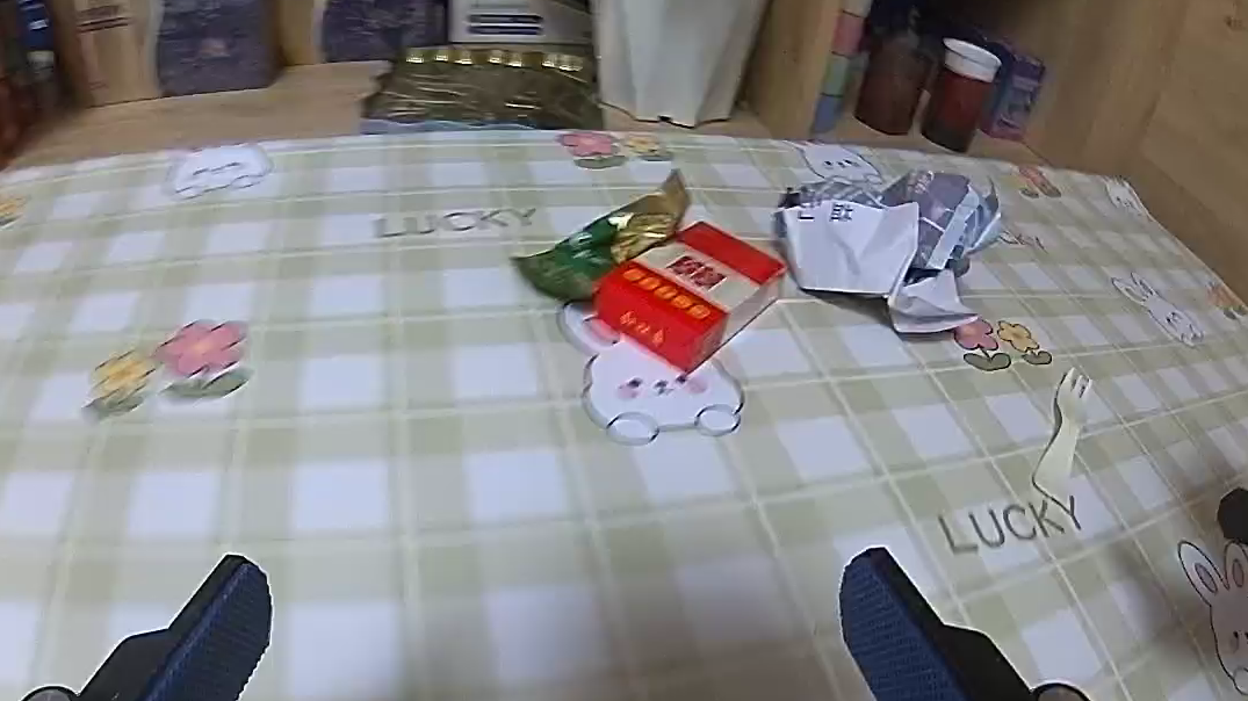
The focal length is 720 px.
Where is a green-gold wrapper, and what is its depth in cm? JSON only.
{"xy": [608, 244], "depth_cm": 34.9}
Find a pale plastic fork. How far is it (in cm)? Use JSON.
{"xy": [1061, 435], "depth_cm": 30.4}
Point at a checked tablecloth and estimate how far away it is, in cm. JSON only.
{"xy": [440, 488], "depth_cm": 25.9}
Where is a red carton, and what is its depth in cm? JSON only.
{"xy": [690, 293], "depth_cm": 32.5}
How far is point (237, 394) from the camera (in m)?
0.28
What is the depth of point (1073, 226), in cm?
52.1
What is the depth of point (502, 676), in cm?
20.5
